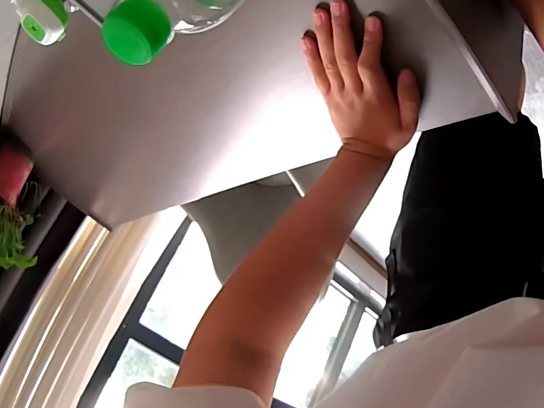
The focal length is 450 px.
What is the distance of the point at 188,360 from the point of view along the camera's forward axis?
34.8cm

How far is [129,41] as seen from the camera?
0.648ft

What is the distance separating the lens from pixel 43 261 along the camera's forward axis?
1279 millimetres

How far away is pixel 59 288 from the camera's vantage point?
52.64 inches

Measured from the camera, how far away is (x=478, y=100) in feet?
1.255

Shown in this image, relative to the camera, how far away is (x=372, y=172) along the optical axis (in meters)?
0.446

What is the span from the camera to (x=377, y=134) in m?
0.421

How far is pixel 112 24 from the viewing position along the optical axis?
0.193 meters

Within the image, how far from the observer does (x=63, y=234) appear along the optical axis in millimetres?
1339
